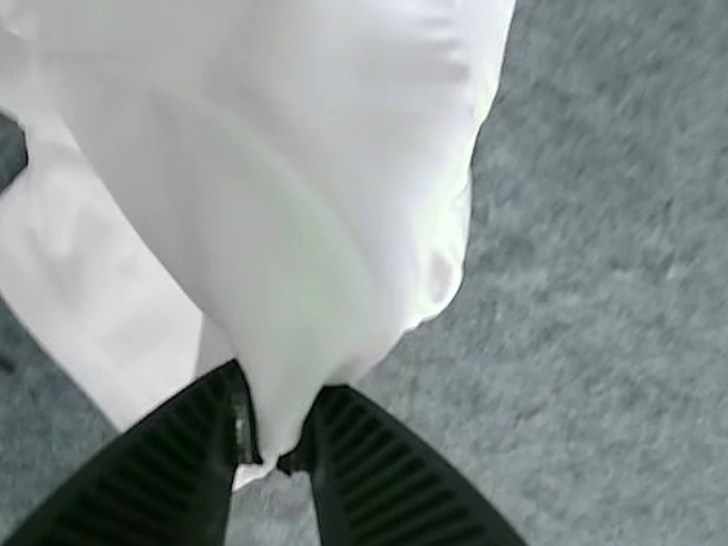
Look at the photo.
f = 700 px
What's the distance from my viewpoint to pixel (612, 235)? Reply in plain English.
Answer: Measured from the camera, pixel (612, 235) is 23.8 centimetres away.
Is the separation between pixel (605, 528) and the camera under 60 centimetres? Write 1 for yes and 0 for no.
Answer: 1
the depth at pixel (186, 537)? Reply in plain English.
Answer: Seen from the camera, pixel (186, 537) lies at a depth of 8.8 centimetres.
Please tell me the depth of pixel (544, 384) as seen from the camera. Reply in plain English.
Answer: From the lens, pixel (544, 384) is about 25.1 centimetres away.
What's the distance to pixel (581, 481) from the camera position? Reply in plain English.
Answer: From the lens, pixel (581, 481) is about 26.3 centimetres away.
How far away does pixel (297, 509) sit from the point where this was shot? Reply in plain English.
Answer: The range from the camera to pixel (297, 509) is 26.0 centimetres.
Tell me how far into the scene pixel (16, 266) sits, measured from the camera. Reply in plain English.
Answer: Looking through the camera, pixel (16, 266) is about 22.1 centimetres away.
